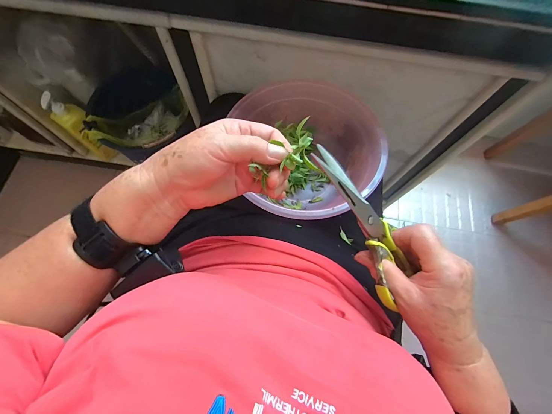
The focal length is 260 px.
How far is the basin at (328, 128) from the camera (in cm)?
45.1
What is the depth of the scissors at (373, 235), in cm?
24.8
